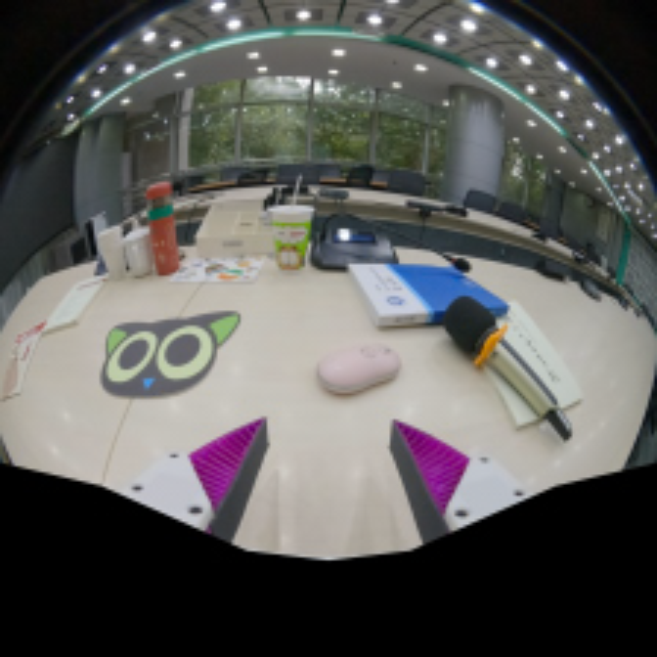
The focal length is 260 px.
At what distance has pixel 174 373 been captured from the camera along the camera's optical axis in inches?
10.98

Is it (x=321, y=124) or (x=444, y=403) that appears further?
(x=321, y=124)

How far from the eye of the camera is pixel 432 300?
0.42 meters

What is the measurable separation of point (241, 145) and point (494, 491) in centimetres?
540.6

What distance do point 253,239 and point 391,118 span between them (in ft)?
17.07

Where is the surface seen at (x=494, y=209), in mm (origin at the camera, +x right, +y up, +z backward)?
(2412, 1723, -2864)

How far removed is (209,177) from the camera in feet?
13.09

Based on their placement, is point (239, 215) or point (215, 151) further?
point (215, 151)

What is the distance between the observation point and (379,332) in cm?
38.1

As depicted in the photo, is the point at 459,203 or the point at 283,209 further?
the point at 459,203

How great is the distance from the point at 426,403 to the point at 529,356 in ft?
0.74

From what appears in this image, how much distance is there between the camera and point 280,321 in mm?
390

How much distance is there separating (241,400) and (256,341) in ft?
0.34

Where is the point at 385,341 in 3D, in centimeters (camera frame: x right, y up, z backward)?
(8.2, -2.0, -36.5)

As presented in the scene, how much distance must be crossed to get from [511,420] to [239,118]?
5502mm

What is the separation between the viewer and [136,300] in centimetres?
41.7

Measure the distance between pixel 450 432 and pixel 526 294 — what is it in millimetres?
591

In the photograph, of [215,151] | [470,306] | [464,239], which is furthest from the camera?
[215,151]

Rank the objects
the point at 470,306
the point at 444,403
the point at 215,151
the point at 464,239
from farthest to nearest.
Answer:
the point at 215,151
the point at 464,239
the point at 470,306
the point at 444,403

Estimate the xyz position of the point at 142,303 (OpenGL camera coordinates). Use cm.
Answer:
(-37.1, 4.8, -40.8)

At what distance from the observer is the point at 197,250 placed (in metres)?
0.58

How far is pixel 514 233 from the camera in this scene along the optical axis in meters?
1.59

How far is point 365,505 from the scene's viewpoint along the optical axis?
17.8cm
